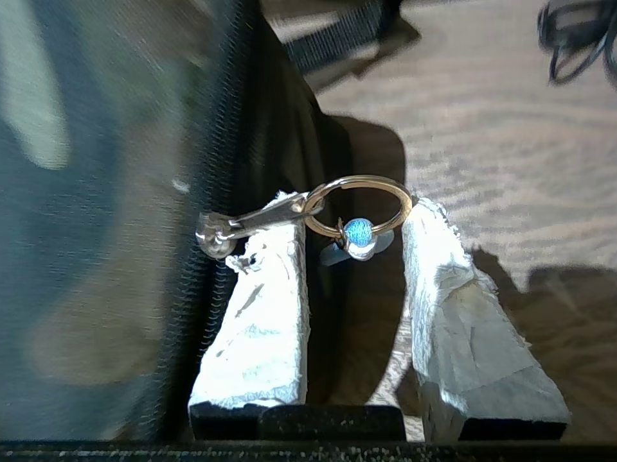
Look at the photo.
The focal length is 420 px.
Question: Is it the case that the point at <584, 116> lies farther from the camera than the small blue bead seen at <358, 232>?
Answer: yes

Question: Is it the case that the point at <21, 162> lies farther from the camera than the point at <427, 93>?
Answer: no

Question: Is it the case that the point at <84, 317> lies farther from the camera than the point at <394, 285>?
Answer: no

Question: Give an estimate of the distance between the small blue bead seen at <358, 232> and the point at <394, 285>. No need to be exact. Reply in plain English.
Answer: Approximately 15 centimetres.

Question: Would you say the point at <72, 40> sits under 6 centimetres away from the camera?
Answer: no

